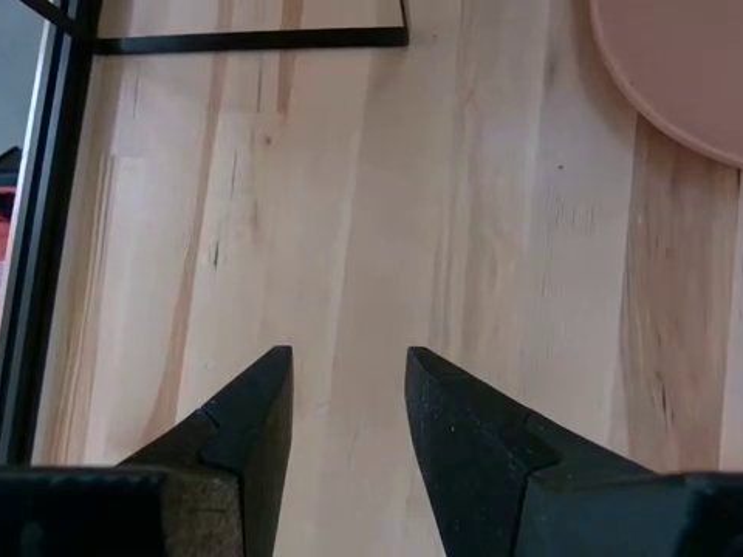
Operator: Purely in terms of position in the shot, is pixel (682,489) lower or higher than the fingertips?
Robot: lower
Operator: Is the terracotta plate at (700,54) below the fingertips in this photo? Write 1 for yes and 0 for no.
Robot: 0
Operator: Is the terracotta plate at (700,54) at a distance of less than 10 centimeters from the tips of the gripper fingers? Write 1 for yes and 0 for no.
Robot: 0
